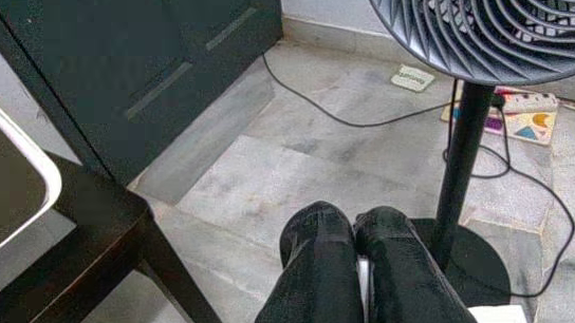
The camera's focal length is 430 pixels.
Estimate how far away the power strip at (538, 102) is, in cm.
107.5
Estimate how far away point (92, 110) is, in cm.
96.0
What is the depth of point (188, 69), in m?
1.16
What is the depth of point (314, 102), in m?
1.24
